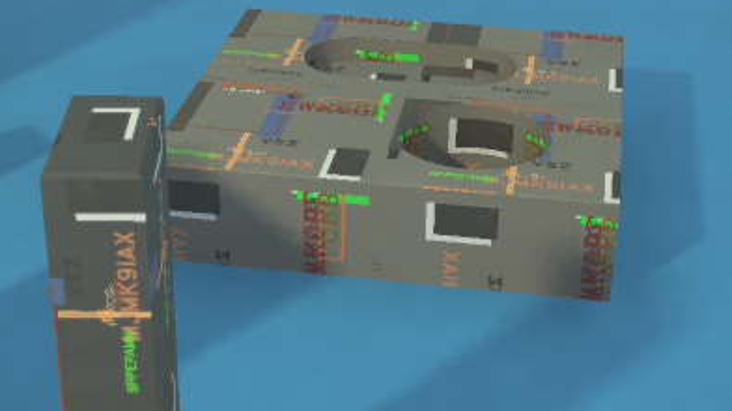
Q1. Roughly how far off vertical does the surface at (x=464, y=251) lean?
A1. 0°

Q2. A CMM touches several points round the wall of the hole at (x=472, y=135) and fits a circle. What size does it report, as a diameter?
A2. 0.046 m

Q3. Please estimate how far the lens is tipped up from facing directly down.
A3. 63°

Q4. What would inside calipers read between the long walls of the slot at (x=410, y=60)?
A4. 0.036 m

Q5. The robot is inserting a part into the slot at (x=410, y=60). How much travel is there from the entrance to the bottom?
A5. 0.008 m

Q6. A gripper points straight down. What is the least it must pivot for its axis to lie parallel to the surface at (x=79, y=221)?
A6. 0°

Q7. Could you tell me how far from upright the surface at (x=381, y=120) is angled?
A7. 90°

